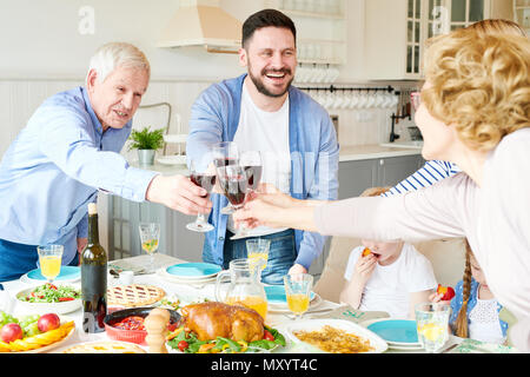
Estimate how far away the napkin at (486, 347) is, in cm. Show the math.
Edge pixels: (447, 350), (517, 351)
Real span ≈ 17.0 cm
Span in pixels = √((517 - 447)² + (351 - 350)²) = 70 px
Focal length ≈ 620 px
Depth = focal length × real span / span in pixels = 620 × 17.0 / 70 = 150.6 cm
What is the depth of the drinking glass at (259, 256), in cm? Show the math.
Edge pixels: (261, 238), (261, 274)
Real span ≈ 11.9 cm
Span in pixels = 274 - 238 = 36 px
Depth = focal length × real span / span in pixels = 620 × 11.9 / 36 = 204.9 cm
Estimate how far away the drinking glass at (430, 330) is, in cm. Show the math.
Edge pixels: (432, 303), (432, 352)
Real span ≈ 11.6 cm
Span in pixels = 352 - 303 = 49 px
Depth = focal length × real span / span in pixels = 620 × 11.6 / 49 = 146.8 cm
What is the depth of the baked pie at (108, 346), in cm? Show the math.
Edge pixels: (61, 350), (145, 350)
Real span ≈ 18.6 cm
Span in pixels = 145 - 61 = 84 px
Depth = focal length × real span / span in pixels = 620 × 18.6 / 84 = 137.3 cm
